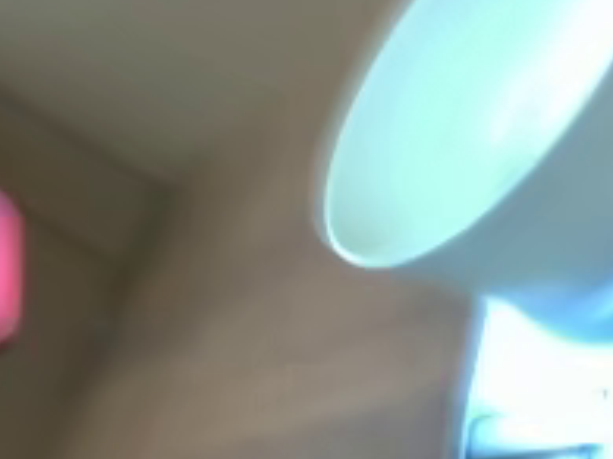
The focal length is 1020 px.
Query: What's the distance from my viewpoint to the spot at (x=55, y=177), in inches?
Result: 43.2
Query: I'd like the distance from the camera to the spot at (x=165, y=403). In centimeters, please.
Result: 77.4
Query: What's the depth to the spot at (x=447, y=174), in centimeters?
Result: 42.3
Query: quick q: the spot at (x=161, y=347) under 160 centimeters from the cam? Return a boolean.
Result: True
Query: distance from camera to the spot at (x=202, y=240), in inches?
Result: 35.9
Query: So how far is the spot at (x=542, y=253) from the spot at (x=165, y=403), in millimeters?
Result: 509
